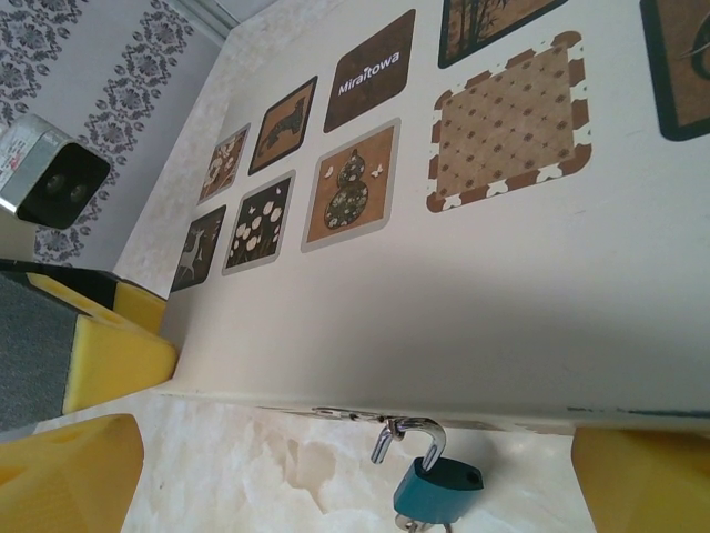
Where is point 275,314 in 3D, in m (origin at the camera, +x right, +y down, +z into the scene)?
(-0.026, 0.014, 0.142)

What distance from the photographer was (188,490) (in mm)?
287

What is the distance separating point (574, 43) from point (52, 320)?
0.177m

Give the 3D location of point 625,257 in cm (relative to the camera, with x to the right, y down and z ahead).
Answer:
(4.6, -0.2, 7.4)

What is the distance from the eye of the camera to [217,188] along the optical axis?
21.7 centimetres

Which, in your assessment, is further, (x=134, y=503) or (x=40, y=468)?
(x=134, y=503)

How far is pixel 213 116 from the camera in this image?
562mm

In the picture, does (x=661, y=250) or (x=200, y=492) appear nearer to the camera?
(x=661, y=250)

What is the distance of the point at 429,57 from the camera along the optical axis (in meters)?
0.134

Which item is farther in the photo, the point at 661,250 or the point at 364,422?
the point at 364,422

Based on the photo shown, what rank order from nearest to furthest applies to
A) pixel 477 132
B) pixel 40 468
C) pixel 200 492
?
pixel 40 468, pixel 477 132, pixel 200 492

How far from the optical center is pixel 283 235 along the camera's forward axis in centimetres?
15.6

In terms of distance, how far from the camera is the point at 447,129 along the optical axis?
117mm

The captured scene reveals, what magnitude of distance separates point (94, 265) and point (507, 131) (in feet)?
2.327

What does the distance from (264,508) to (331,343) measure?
0.163 meters

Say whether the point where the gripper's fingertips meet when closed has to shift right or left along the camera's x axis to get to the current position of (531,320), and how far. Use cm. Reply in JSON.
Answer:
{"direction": "right", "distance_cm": 3.3}

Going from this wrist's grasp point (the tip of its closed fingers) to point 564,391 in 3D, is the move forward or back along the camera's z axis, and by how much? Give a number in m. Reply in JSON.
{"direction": "back", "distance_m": 0.020}

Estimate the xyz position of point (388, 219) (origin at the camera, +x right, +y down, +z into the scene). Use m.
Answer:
(0.009, -0.014, 0.120)

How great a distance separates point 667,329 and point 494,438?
0.364 ft

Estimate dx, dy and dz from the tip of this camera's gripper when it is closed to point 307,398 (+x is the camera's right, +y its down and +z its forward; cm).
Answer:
(-1.3, -0.1, 2.4)

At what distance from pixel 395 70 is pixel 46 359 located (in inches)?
6.08

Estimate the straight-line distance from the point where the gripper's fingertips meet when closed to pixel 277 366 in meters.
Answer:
0.045

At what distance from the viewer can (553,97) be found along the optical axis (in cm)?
9.7

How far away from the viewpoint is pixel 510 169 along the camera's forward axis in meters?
0.098

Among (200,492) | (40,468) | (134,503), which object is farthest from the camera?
(134,503)

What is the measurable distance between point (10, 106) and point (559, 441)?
0.732 meters

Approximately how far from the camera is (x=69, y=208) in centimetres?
21.0
